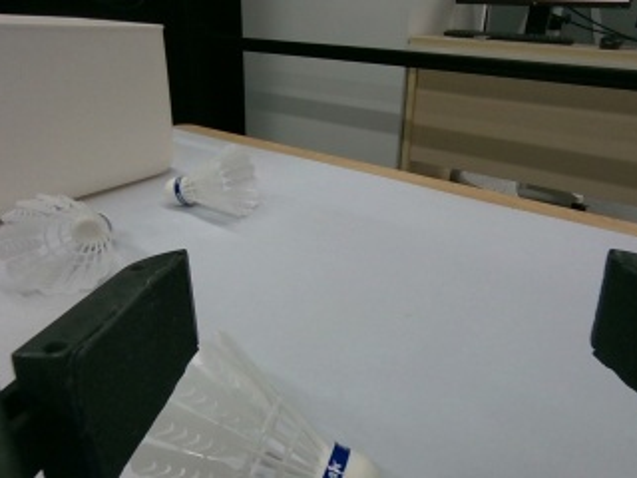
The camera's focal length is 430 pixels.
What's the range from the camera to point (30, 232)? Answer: 29 centimetres
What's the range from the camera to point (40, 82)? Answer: 36 centimetres
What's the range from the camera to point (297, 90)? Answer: 172 centimetres
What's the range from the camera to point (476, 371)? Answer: 22 centimetres
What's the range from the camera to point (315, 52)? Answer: 133 centimetres
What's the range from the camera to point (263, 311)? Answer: 27 centimetres
